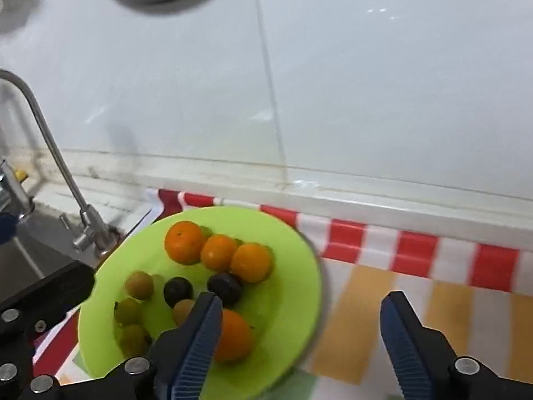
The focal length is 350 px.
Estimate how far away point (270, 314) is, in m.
0.259
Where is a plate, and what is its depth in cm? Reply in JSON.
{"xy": [282, 306], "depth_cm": 25.9}
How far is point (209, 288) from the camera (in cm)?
26.8
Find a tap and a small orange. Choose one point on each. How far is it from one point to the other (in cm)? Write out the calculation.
Tap: pixel (95, 233), depth ≈ 35.5 cm
Small orange: pixel (185, 238), depth ≈ 30.0 cm
Offset across the image ≈ 13.8 cm
Depth offset = 35.5 - 30.0 = 5.5 cm
Straight-line distance = √(offset across the image² + depth offset²) = √(13.8² + 5.5²) = 14.9 cm
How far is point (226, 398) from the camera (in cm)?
20.0
